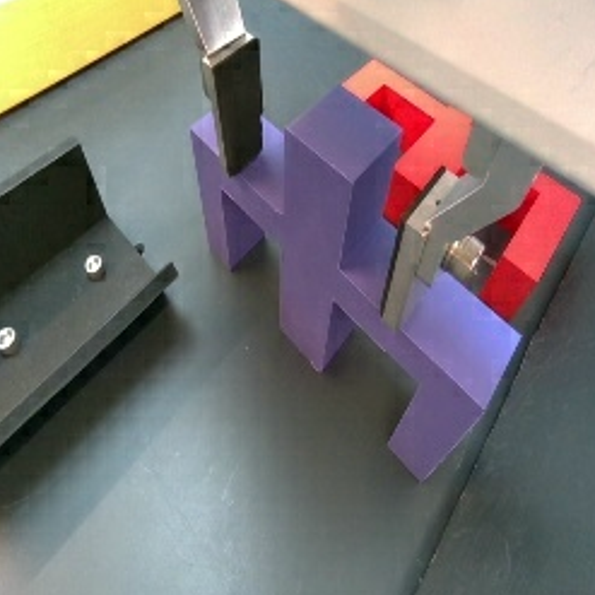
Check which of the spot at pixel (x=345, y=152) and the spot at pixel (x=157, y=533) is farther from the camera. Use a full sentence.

Of the two, the spot at pixel (x=345, y=152) and the spot at pixel (x=157, y=533), the farther is the spot at pixel (x=157, y=533).

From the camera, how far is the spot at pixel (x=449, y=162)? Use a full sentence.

In camera coordinates, the spot at pixel (x=449, y=162) has a depth of 236 mm.

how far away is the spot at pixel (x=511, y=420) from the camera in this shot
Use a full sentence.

In this image, the depth of the spot at pixel (x=511, y=420) is roughly 181 mm.

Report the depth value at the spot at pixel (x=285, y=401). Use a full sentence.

The camera sees the spot at pixel (x=285, y=401) at a depth of 194 mm.

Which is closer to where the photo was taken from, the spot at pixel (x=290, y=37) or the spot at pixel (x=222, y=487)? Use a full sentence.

Between the spot at pixel (x=290, y=37) and the spot at pixel (x=222, y=487), the lens is nearest to the spot at pixel (x=222, y=487).

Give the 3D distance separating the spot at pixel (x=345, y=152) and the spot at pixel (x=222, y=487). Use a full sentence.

The real-world distance between the spot at pixel (x=345, y=152) and the spot at pixel (x=222, y=487) is approximately 124 mm.

